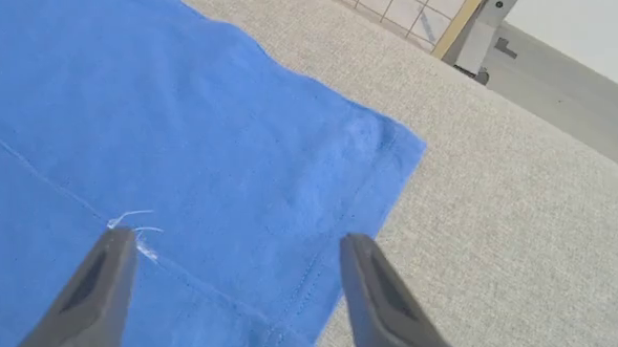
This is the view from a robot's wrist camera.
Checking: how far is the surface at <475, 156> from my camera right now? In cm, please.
approx. 32.7 cm
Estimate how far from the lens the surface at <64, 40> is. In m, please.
approx. 0.262 m
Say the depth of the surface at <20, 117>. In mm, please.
approx. 226 mm
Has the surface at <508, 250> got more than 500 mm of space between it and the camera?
nope
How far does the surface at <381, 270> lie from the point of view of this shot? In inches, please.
approx. 3.9 in
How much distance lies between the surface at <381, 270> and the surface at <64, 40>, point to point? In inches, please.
approx. 9.2 in
